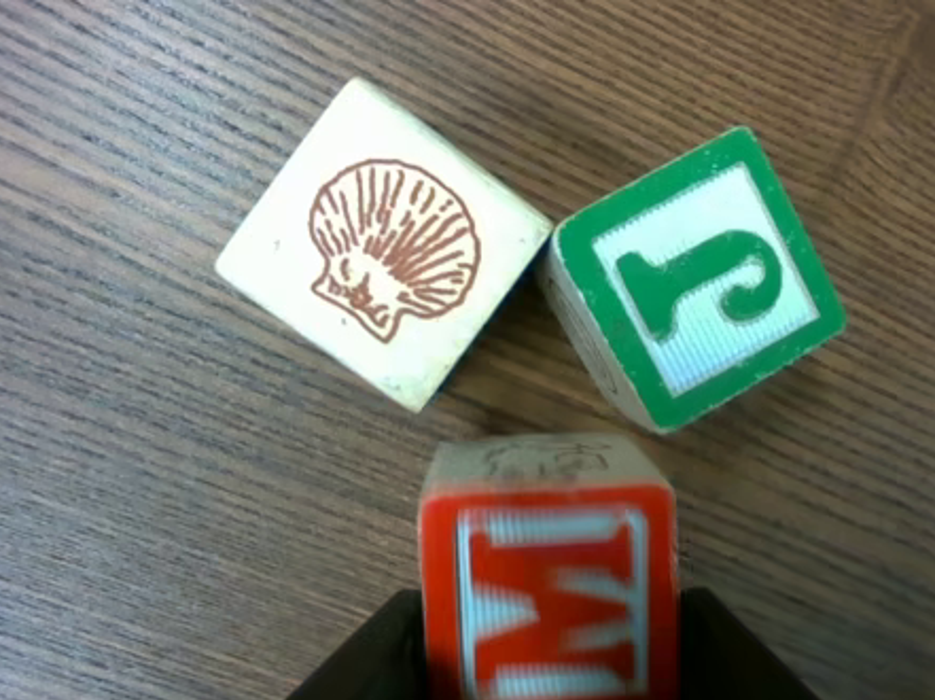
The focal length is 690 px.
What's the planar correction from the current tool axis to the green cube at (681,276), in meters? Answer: Right by 0.016 m, up by 0.046 m
